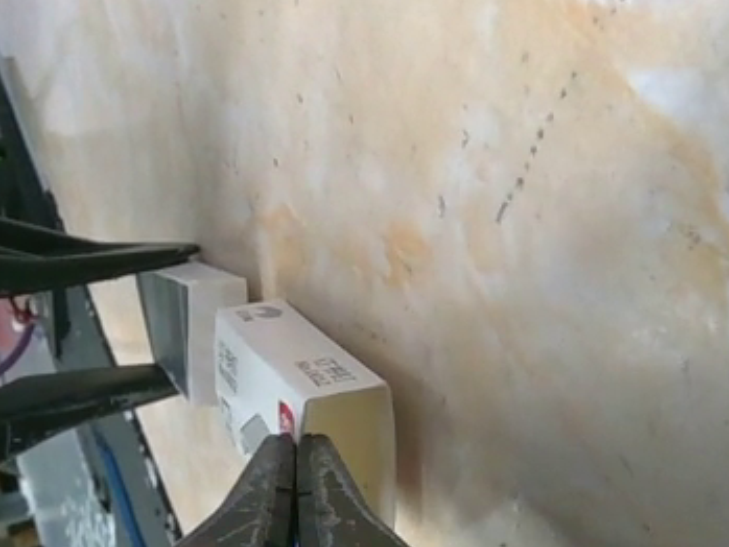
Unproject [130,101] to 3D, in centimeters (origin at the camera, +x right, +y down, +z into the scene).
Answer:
(-7.2, -5.3, 27.9)

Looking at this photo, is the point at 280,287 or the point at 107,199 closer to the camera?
the point at 280,287

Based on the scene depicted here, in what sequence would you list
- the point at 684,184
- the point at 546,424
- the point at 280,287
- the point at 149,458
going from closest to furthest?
the point at 684,184 < the point at 546,424 < the point at 280,287 < the point at 149,458

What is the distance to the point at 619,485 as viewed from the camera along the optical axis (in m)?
0.107

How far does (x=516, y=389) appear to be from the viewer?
12.2 cm

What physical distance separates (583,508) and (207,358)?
0.116 m

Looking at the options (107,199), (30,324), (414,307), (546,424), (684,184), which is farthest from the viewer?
(30,324)

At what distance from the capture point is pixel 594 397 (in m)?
0.108

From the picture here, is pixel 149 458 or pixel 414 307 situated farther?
pixel 149 458

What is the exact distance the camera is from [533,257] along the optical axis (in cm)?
11.4

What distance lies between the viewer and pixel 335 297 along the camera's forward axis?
0.556 ft

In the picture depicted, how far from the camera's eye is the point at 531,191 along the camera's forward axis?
0.368ft

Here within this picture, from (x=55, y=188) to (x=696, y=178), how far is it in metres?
0.395

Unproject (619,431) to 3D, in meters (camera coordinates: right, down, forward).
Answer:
(0.029, 0.018, 0.105)

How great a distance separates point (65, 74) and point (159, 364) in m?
0.177

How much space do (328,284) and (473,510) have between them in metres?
0.052

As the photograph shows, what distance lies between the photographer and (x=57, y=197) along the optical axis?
0.434m

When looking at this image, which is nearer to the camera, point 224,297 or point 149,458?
point 224,297

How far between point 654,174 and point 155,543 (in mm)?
322

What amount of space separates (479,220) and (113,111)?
208mm

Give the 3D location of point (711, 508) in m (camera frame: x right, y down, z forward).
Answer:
(0.036, 0.025, 0.095)

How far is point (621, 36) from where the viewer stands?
0.312 feet

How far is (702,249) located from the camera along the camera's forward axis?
0.090m
